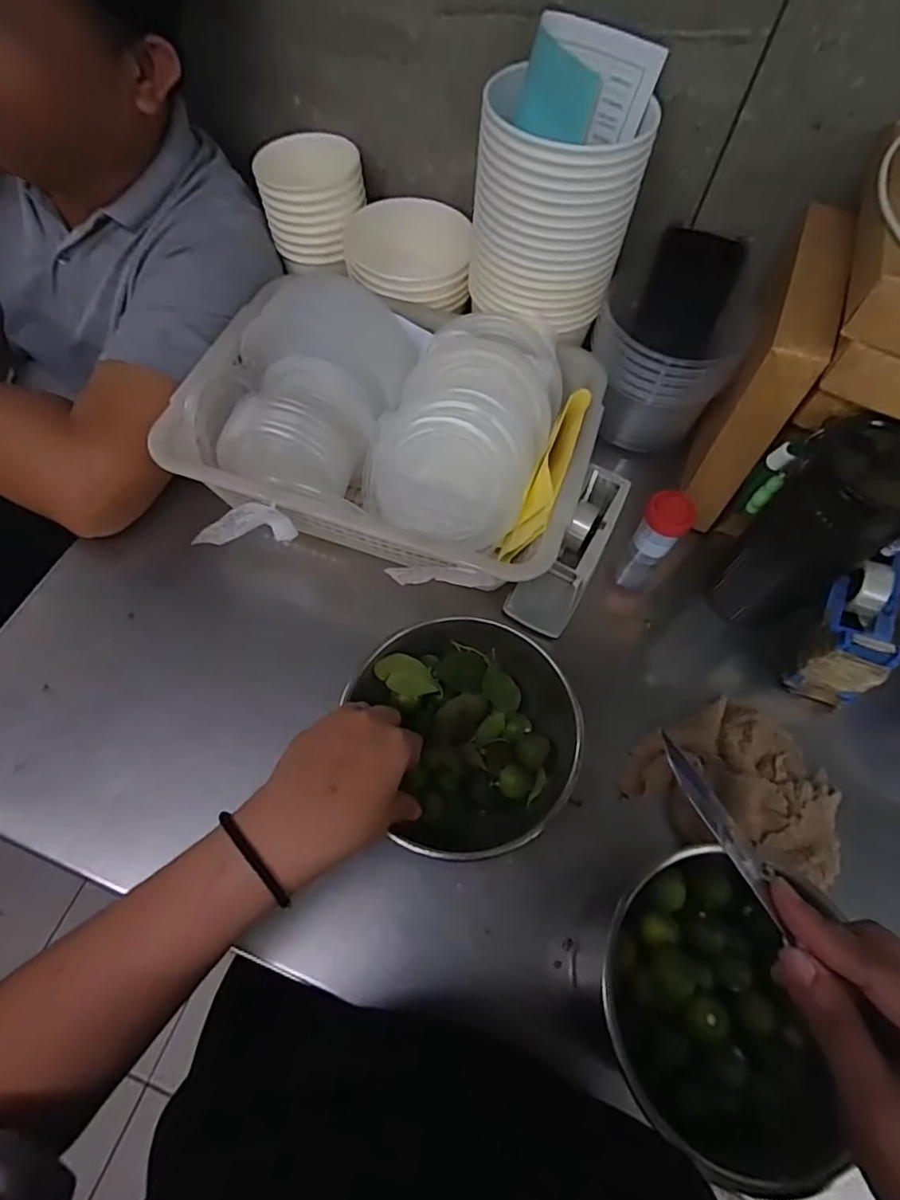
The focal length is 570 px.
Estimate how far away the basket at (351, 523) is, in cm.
50.5
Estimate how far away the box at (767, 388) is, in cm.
51.3
